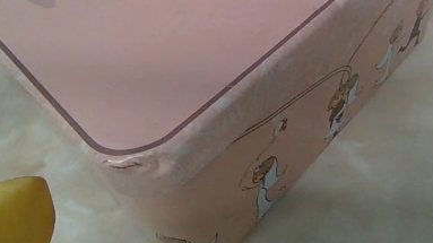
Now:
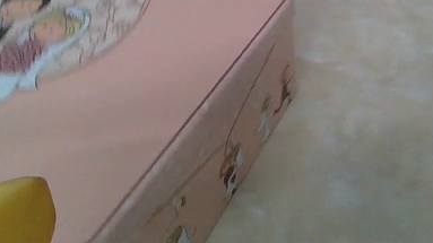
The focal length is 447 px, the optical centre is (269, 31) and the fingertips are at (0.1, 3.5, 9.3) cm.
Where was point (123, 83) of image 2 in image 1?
out of view
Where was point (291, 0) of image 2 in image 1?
out of view
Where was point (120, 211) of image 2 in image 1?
[212, 108]
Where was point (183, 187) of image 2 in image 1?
[289, 105]
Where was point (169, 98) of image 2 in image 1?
out of view
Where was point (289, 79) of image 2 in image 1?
[424, 15]
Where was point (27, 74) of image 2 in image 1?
out of view
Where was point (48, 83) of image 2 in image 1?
out of view
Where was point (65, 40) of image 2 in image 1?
out of view
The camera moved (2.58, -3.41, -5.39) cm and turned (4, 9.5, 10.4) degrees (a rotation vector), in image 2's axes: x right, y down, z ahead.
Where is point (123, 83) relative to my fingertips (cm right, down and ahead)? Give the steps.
In image 1: out of view, so can't triangulate
Depth by eye ≈ 21.0 cm
Right of the camera = (x − centre x) × depth / focal length = (123 − 269) × 21.0 / 447 = -6.9 cm
Down from the camera = (y − centre y) × depth / focal length = (83 − 31) × 21.0 / 447 = 2.4 cm
From the fingertips = (right, down, depth) − fingertips = (-6.9, 2.4, 21.0) − (0.1, 3.5, 9.3) = (-7.0, -1.1, 11.7) cm
Between the fingers? no
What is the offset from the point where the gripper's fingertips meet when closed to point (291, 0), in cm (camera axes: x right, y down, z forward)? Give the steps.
In image 1: out of view, so can't triangulate
Depth by eye ≈ 25.1 cm
Right of the camera = (x − centre x) × depth / focal length = (291 − 269) × 25.1 / 447 = 1.2 cm
Down from the camera = (y − centre y) × depth / focal length = (0 − 31) × 25.1 / 447 = -1.7 cm
From the fingertips = (right, down, depth) − fingertips = (1.2, -1.7, 25.1) − (0.1, 3.5, 9.3) = (1.1, -5.2, 15.8) cm
Between the fingers? no
